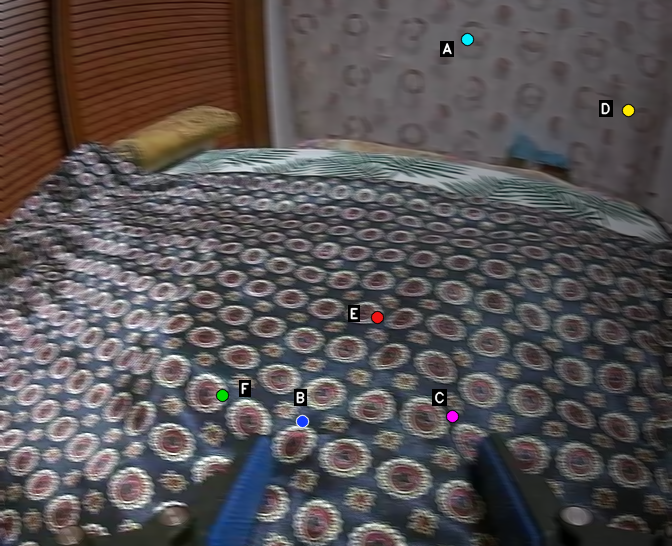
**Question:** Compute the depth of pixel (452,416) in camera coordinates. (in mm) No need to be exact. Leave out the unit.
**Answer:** 125

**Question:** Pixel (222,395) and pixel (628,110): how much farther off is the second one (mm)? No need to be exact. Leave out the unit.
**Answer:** 1312

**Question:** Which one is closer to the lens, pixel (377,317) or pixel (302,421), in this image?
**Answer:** pixel (302,421)

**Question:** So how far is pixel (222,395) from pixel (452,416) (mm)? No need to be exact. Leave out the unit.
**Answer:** 85

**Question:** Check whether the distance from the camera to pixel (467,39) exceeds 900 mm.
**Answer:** yes

